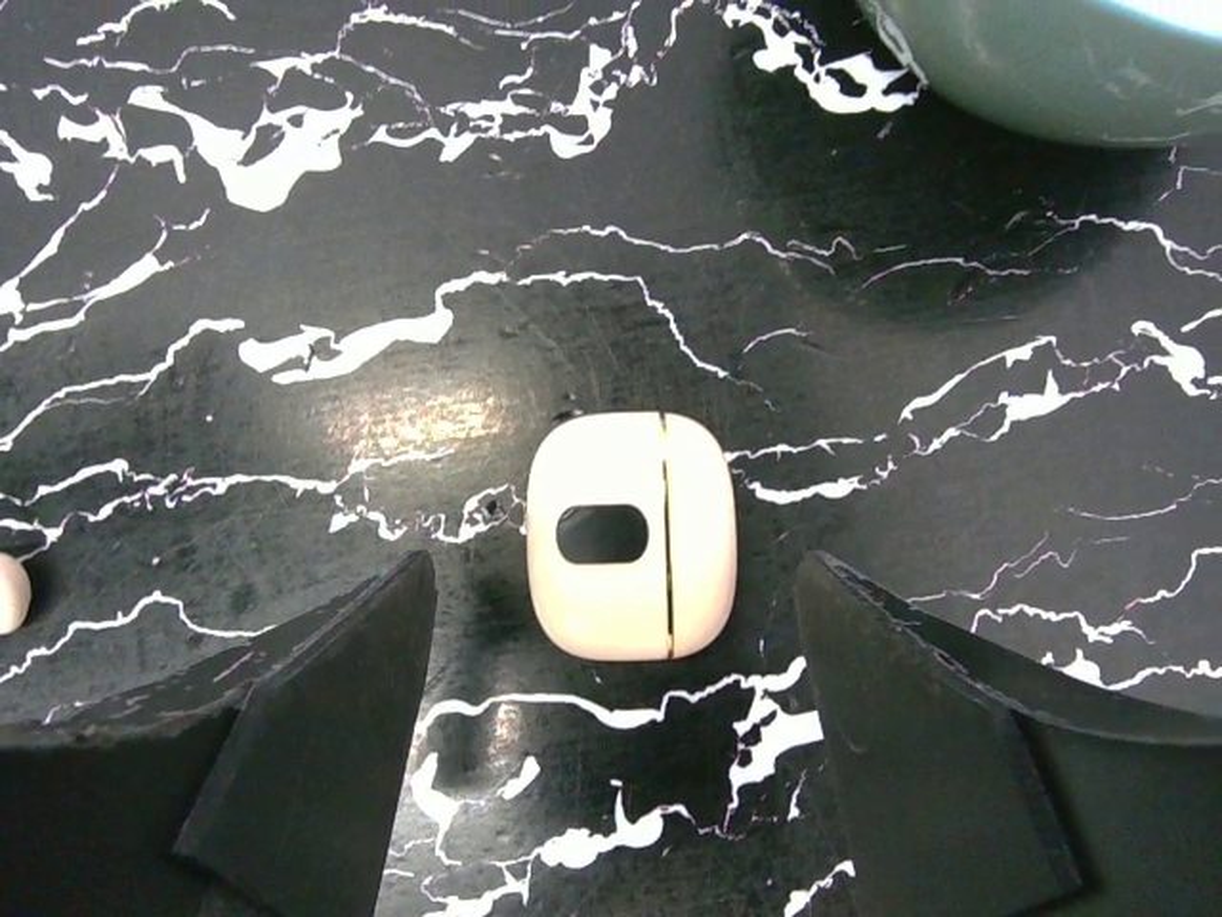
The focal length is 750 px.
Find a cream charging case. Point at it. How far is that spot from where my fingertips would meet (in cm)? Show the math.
Where the fingertips would meet: at (609, 564), depth ≈ 14.9 cm
Cream charging case: at (631, 491), depth ≈ 15.6 cm
Ahead = object depth − fingertip depth = 15.6 − 14.9 = 0.7 cm
Right of the fingertips ≈ 0.4 cm
Down from the fingertips ≈ -1.4 cm
Total distance = √(ahead² + right² + down²) = √(0.7² + 0.4² + (-1.4)²) = 1.6 cm
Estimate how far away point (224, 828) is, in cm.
7.0
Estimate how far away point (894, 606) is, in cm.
10.8
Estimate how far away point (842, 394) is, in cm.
18.2
